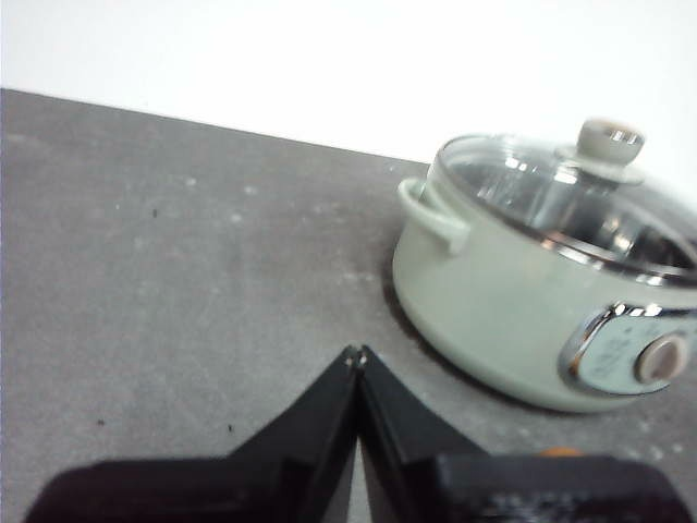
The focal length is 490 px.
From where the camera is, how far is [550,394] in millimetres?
352

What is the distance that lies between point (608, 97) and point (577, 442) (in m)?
0.682

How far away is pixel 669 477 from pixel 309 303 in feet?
0.985

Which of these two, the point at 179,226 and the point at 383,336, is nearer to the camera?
the point at 383,336

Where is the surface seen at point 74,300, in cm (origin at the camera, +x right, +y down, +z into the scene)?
(-20.2, 2.7, 35.6)

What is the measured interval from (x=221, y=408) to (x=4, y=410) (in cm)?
11.6

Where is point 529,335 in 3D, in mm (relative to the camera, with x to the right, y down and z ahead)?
(117, 49, 334)

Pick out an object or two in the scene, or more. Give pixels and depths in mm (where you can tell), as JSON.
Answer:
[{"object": "pot", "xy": [512, 306], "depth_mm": 334}, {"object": "potato", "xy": [563, 451]}]

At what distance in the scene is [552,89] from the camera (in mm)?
815

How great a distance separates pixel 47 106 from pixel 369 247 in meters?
0.453

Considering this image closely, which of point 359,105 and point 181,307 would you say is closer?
point 181,307

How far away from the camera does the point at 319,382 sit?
107 millimetres

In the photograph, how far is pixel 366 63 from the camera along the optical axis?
73.0 centimetres

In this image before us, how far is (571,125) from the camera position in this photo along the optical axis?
867 mm

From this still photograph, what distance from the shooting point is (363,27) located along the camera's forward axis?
697mm

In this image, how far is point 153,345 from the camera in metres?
0.340

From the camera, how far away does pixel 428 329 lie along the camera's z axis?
1.276ft

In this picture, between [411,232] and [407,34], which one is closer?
[411,232]
